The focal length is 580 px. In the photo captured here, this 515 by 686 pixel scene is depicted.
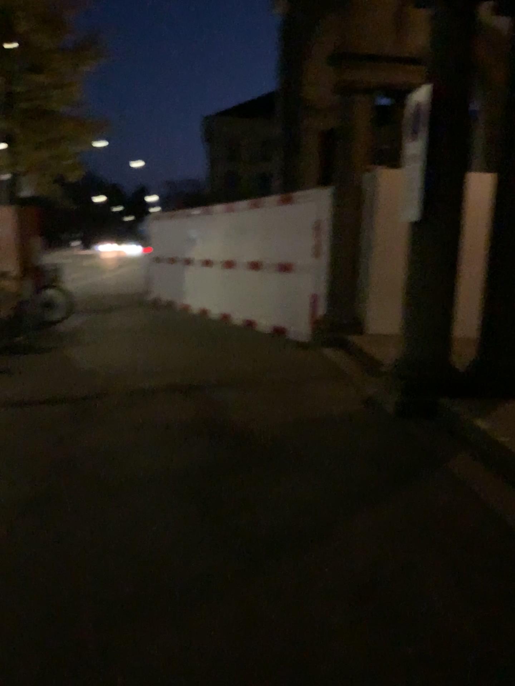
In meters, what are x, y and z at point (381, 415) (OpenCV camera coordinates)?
(1.00, 0.64, 4.65)

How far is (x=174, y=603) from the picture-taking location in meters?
2.20

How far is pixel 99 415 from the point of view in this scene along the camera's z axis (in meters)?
4.64

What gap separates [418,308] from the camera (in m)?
4.65

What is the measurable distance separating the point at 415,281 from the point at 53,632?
141 inches

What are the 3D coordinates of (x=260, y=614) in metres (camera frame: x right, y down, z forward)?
(0.01, 1.03, 2.14)

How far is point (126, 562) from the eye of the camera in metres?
2.48

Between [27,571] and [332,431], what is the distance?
2.43 m

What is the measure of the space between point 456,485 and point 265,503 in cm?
114

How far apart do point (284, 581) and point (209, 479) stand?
1.11 m

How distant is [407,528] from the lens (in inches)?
112

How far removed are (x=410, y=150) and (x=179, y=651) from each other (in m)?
3.88

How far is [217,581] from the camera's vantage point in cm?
235

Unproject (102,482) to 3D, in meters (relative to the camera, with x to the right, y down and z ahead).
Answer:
(-0.89, 0.85, 3.34)

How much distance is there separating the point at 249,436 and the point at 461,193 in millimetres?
2530

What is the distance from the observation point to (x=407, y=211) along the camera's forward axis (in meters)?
4.60

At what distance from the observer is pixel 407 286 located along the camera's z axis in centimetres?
467

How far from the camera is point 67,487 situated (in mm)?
3264
